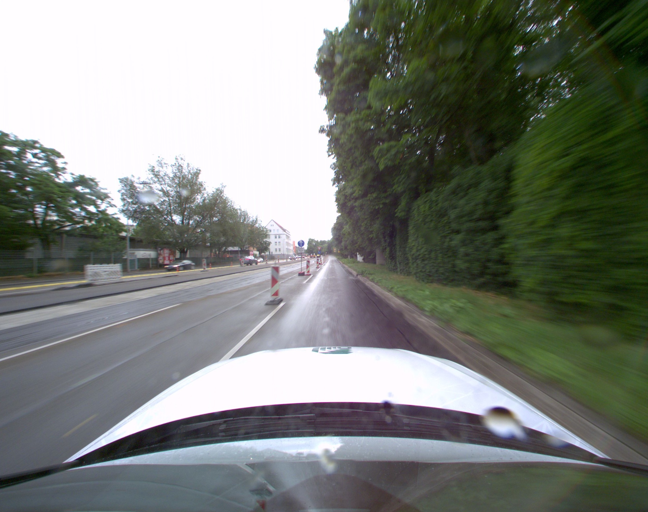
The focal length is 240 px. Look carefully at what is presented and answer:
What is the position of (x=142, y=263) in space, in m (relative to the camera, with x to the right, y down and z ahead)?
(-26.27, 1.28, 34.32)

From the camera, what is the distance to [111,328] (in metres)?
5.39

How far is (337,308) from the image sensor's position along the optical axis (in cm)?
726

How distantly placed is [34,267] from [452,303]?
3338 centimetres

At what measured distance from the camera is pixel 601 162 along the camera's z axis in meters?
3.83

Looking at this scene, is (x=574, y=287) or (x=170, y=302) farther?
(x=170, y=302)

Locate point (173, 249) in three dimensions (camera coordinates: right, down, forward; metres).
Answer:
(-25.32, -0.78, 39.55)

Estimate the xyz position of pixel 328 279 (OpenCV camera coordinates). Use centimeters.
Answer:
(-2, 166, 1626)

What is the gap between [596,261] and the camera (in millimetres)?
4003

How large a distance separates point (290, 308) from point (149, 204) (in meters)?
47.2

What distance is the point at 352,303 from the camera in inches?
314

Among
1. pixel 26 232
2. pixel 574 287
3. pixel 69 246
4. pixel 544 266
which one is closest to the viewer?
pixel 574 287

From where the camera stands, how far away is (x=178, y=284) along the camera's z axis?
13.9 meters

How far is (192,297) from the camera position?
31.2ft

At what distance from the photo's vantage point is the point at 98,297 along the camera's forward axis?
9.44 meters

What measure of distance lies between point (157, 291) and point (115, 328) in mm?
6835

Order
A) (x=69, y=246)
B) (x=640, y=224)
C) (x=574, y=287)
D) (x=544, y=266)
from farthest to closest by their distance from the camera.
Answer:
(x=69, y=246), (x=544, y=266), (x=574, y=287), (x=640, y=224)

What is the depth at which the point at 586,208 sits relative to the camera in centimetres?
399

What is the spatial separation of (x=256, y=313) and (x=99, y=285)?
11.2 m

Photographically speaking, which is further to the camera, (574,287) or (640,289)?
(574,287)

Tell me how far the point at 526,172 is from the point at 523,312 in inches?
123

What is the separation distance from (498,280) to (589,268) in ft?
13.9

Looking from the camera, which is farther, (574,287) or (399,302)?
(399,302)
